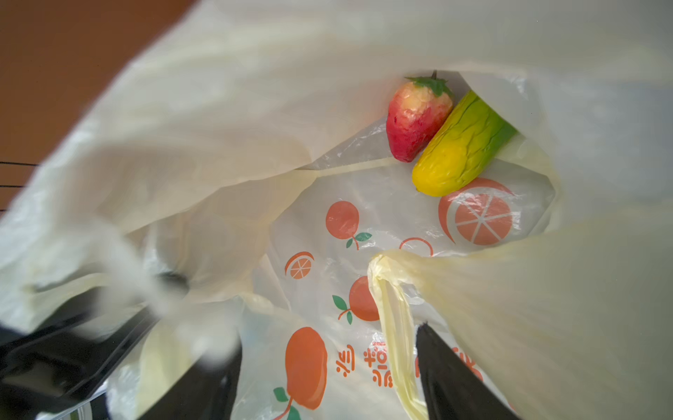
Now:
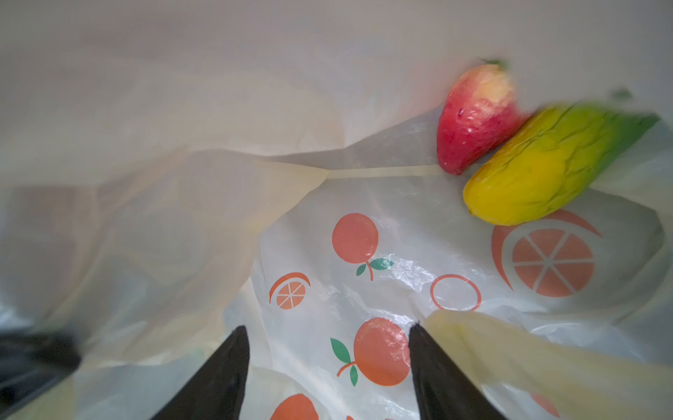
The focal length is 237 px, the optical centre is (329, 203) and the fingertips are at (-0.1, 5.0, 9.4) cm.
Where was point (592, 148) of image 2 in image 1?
[482, 135]
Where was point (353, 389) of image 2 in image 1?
[350, 327]
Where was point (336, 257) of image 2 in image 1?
[330, 236]
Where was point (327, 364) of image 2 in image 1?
[331, 312]
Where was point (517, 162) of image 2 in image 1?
[437, 150]
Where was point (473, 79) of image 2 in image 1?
[400, 95]
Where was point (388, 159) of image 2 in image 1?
[360, 156]
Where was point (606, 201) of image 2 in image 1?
[515, 168]
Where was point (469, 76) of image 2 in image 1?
[398, 92]
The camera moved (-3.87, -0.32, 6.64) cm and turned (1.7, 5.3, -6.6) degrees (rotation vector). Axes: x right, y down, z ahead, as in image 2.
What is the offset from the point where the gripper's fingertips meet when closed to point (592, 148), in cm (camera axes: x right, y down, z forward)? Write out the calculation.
In image 1: (482, 135)
Lens distortion: small
Corrected for the turn = (482, 135) rotated by (-1.7, -5.3, 6.6) degrees = (458, 162)
Parallax in x = 458 - 592 = -134 px
Pixels from centre = 458 - 329 = 129 px
Depth = (focal length · move right - pixels from centre · move ahead) / parallax = (237 · (-3.87) - 129 · 6.64) / (-134) = (-917.19 - 856.56) / (-134) = -1773.75 / (-134) = 13.2 cm
Right of the camera ≈ 14.8 cm
Down from the camera ≈ -2.9 cm
Offset = (right, down, depth) - fingertips = (14.8, -2.9, 13.2) - (-0.1, 5.0, 9.4) = (14.9, -7.9, 3.8) cm
Between the fingers? no
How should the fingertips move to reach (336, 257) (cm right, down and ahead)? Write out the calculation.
In image 1: (330, 236)
Lens distortion: small
Corrected for the turn = (330, 236) rotated by (-1.7, -5.3, 6.6) degrees = (304, 242)
Parallax in x = 304 - 336 = -32 px
Pixels from centre = 304 - 329 = -25 px
Depth = (focal length · move right - pixels from centre · move ahead) / parallax = (237 · (-3.87) - (-25) · 6.64) / (-32) = (-917.19 - (-166)) / (-32) = -751.19 / (-32) = 23.5 cm
Right of the camera ≈ 0.7 cm
Down from the camera ≈ 5.0 cm
Offset = (right, down, depth) - fingertips = (0.7, 5.0, 23.5) - (-0.1, 5.0, 9.4) = (0.8, 0.0, 14.1) cm
Between the fingers? no
